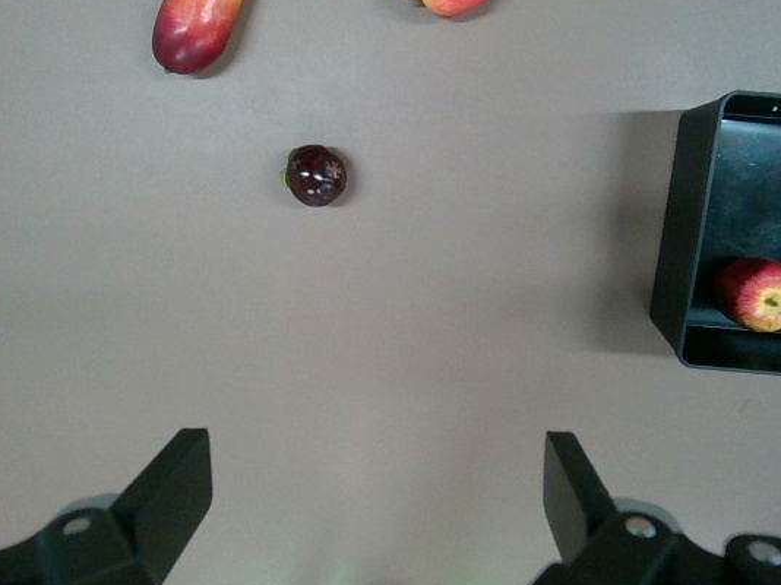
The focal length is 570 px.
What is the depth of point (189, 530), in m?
0.138
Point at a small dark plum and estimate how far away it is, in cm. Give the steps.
Location: (315, 173)
Edge pixels: (284, 175), (345, 175)
Span in pixels = 345 - 284 = 61 px
Real span: about 5.9 cm
Distance from the camera = focal length * real span / span in pixels = 570 * 5.9 / 61 = 55.1 cm
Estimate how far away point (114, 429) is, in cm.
66.0
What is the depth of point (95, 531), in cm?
10.3
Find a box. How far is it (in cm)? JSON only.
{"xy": [751, 192], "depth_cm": 57.2}
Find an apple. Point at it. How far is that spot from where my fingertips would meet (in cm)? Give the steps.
Where the fingertips would meet: pixel (377, 460), depth: about 16.4 cm
Apple: pixel (756, 290), depth: about 52.5 cm
Ahead = object depth - fingertip depth = 52.5 - 16.4 = 36.1 cm
Right of the fingertips: about 33.1 cm
Down from the fingertips: about -2.1 cm
Total distance = sqrt(ahead^2 + right^2 + down^2) = sqrt(36.1^2 + 33.1^2 + (-2.1)^2) = 49.0 cm
